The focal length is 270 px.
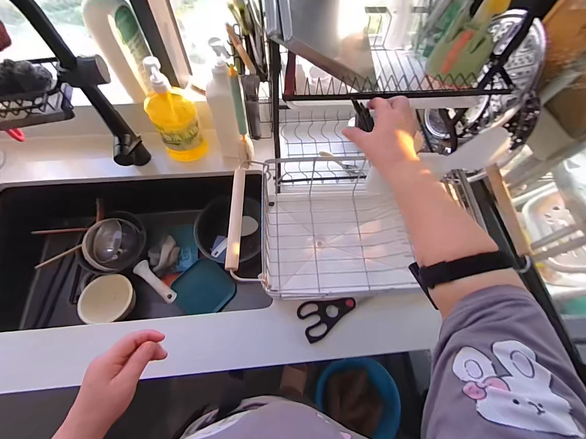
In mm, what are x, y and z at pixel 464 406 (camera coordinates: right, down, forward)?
(137, 149, 210)

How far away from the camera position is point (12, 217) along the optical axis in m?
0.697

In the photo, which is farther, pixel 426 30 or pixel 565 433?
pixel 426 30

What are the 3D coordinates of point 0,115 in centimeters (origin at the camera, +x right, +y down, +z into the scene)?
(-54.5, -19.4, 50.3)

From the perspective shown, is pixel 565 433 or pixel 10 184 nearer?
pixel 565 433

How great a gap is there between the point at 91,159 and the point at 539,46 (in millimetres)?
1277

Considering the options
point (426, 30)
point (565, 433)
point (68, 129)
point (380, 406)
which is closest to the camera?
point (565, 433)

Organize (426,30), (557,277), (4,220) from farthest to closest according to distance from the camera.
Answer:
(557,277) > (4,220) > (426,30)

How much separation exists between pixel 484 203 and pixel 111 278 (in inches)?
38.45

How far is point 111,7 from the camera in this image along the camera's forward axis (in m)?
0.521

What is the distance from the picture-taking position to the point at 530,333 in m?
0.230

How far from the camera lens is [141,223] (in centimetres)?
79.7

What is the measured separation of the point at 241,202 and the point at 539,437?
1.411 feet

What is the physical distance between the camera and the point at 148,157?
724 millimetres

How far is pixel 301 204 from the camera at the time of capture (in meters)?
0.642

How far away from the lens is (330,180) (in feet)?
2.194

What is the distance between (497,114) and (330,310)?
1.781 ft

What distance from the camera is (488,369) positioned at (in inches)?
8.67

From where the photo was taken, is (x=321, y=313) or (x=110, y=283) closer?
(x=321, y=313)

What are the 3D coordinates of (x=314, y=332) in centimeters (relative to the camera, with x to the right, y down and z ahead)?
(4.5, 23.5, 55.1)

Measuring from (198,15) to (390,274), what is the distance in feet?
2.470

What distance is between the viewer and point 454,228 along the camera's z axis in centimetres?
31.5

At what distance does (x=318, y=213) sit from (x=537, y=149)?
1.760 ft
